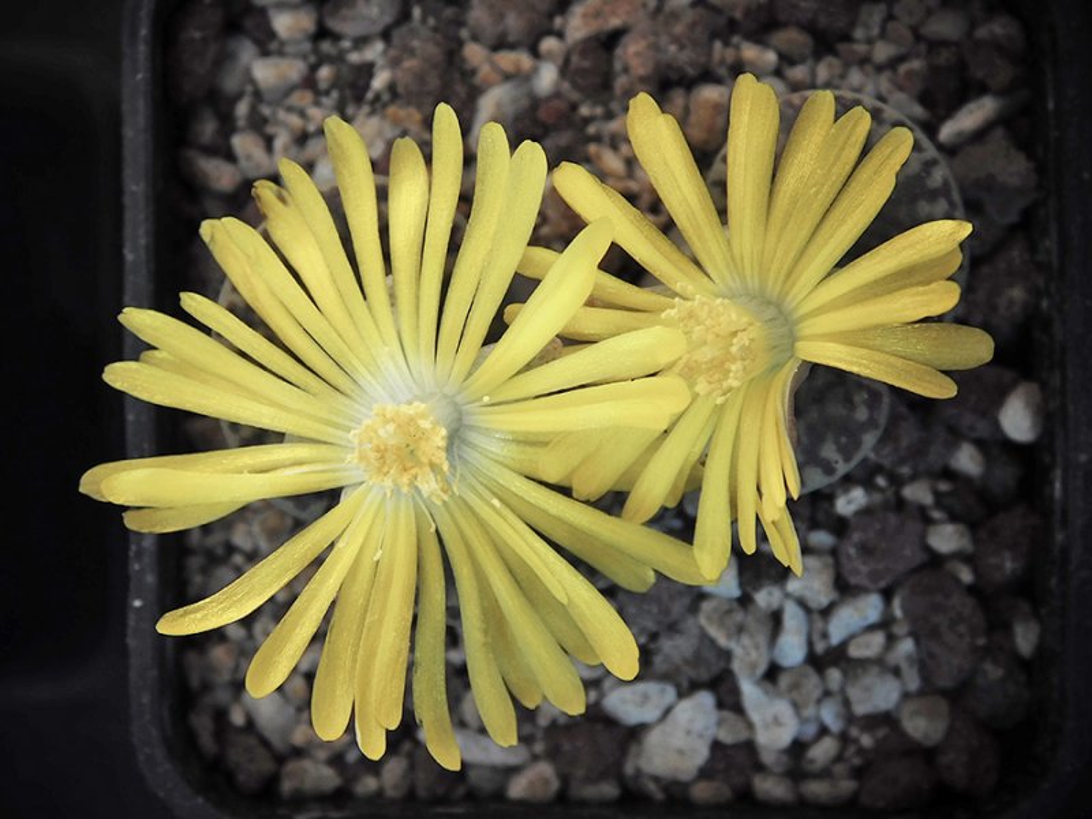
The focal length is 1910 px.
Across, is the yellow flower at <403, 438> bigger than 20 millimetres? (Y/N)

Y

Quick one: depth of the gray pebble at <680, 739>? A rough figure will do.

144 millimetres

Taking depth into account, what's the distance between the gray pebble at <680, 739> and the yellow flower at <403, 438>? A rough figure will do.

41 millimetres

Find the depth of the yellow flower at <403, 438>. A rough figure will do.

116 millimetres

